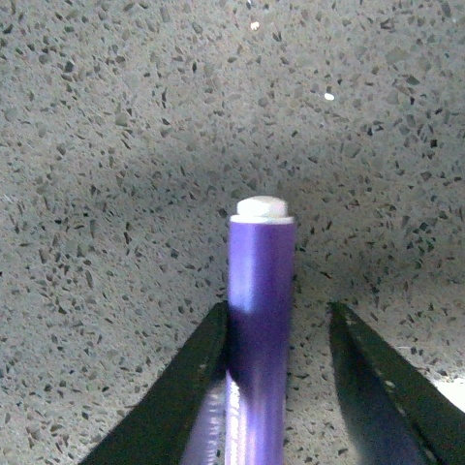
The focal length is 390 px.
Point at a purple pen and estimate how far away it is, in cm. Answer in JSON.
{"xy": [263, 228], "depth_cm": 8.8}
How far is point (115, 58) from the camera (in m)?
0.099
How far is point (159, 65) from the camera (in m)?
0.099
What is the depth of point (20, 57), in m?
0.100
